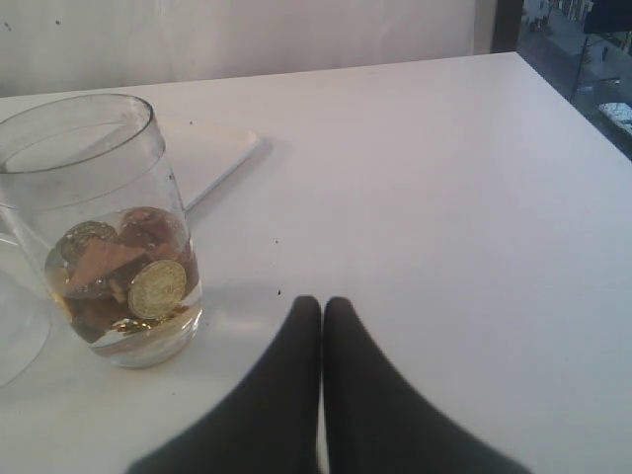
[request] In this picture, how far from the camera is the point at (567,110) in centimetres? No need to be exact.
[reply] 54 centimetres
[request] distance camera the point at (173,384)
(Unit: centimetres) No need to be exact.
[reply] 29 centimetres
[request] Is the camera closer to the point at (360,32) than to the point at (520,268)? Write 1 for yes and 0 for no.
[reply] 0
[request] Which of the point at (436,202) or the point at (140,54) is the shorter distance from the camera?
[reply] the point at (436,202)
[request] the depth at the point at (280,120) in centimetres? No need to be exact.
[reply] 58 centimetres
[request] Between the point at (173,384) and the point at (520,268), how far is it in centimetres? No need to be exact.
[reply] 24 centimetres
